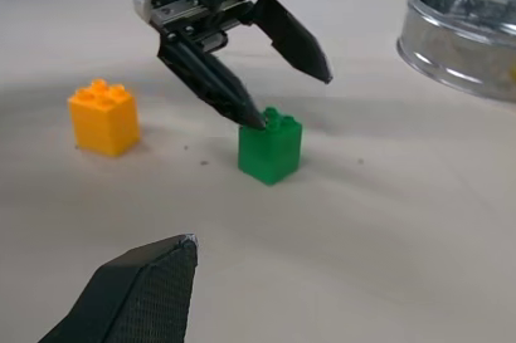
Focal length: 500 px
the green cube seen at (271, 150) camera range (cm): 32.0
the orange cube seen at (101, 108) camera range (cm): 31.3
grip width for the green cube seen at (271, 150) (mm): 40
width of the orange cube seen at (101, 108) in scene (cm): 4.1
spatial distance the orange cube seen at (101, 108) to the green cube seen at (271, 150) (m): 0.110
